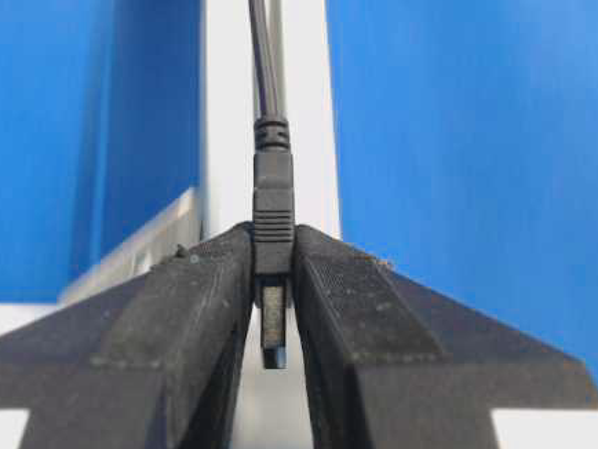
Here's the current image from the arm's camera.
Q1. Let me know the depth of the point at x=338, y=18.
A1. 0.252 m.

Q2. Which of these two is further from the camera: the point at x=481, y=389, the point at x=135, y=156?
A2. The point at x=135, y=156.

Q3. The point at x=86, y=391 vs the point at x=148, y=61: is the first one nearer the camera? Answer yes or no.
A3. Yes.

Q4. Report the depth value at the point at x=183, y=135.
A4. 0.226 m.

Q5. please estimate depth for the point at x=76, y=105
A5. 0.223 m.

